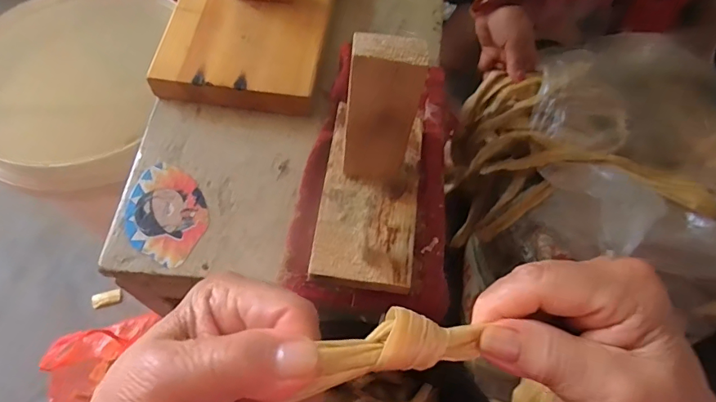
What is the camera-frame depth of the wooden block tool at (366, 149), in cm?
29.4
